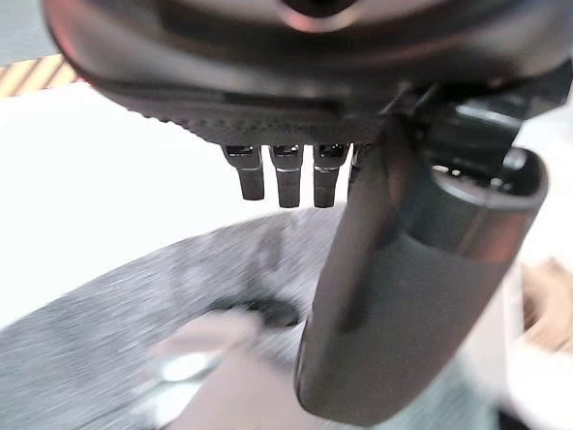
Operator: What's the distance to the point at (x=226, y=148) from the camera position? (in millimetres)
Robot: 117
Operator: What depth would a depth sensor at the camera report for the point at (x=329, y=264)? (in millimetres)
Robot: 80
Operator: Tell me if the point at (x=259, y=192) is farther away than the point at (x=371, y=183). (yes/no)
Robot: Yes
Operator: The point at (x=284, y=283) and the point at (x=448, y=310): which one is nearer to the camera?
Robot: point at (x=448, y=310)
